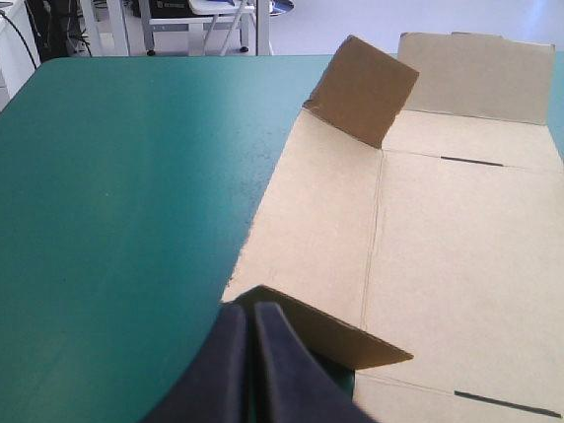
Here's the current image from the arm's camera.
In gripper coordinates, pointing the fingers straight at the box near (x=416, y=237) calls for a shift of 14.9 cm right and 9.8 cm down.
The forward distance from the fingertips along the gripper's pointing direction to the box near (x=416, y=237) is 28.5 cm.
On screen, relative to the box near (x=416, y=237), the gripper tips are lower.
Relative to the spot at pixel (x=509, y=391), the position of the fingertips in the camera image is higher.
